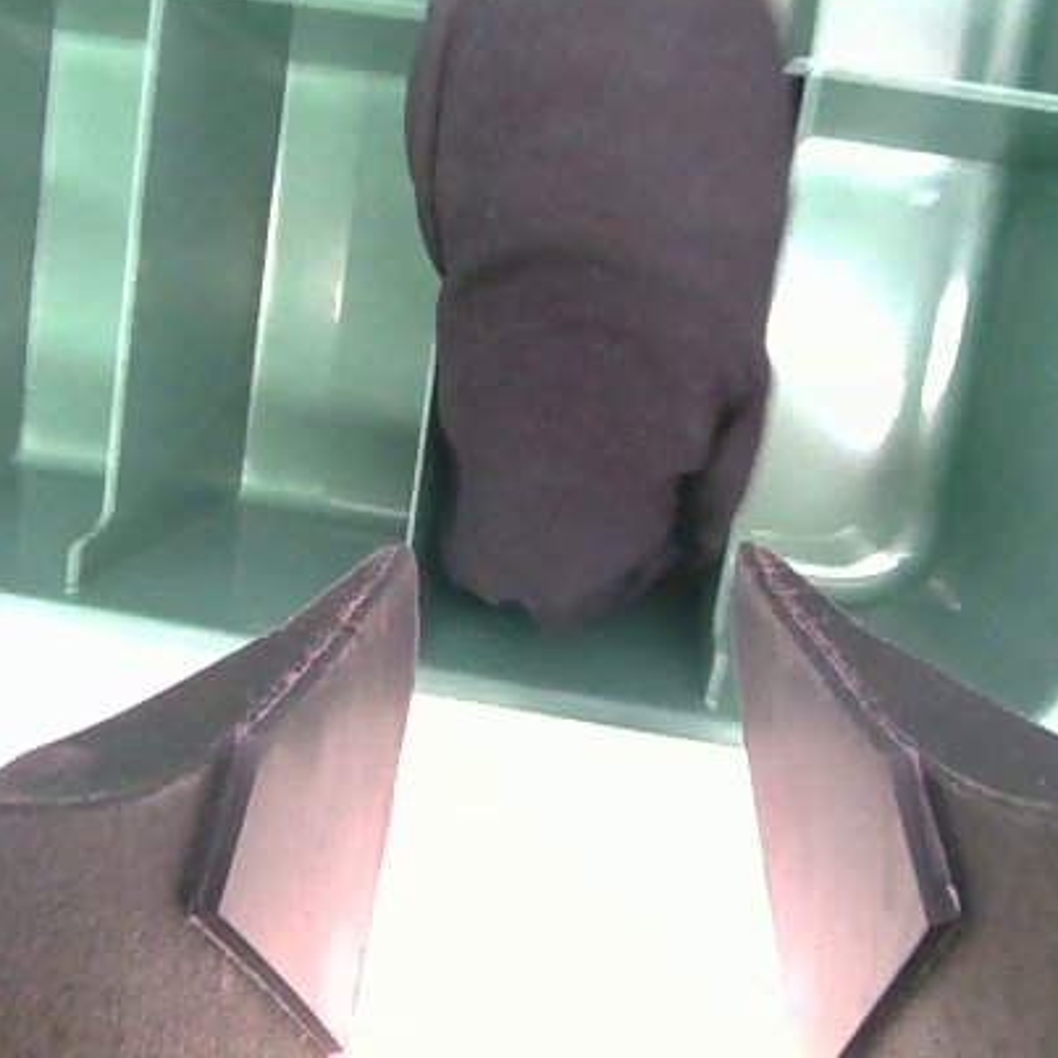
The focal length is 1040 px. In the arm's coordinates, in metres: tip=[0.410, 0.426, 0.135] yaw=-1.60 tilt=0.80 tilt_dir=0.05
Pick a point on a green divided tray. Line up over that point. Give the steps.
Green divided tray: pixel (90, 284)
Going straight down, the gripper lands at: (593, 532)
Error right in the image: about -0.135 m
Error up in the image: about 0.049 m
Image right, in the arm's axes = (cos(yaw), sin(yaw)) = (cos(-1.60), sin(-1.60)) = (-0.029, -1.000)
Image up, in the arm's axes = (-sin(yaw), cos(yaw)) = (1.000, -0.029)
Move = error right * image right + error up * image up = -0.135 * (-0.029, -1.000) + 0.049 * (1.000, -0.029) = (0.053, 0.134) m
Goal = tip + move = (0.410, 0.426) + (0.053, 0.134) = (0.463, 0.560) m
Distance to move = sqrt(0.053^2 + 0.134^2) = 0.144 m
Lined up before moving (within 0.02 m)? 0.144 >= 0.02, so no
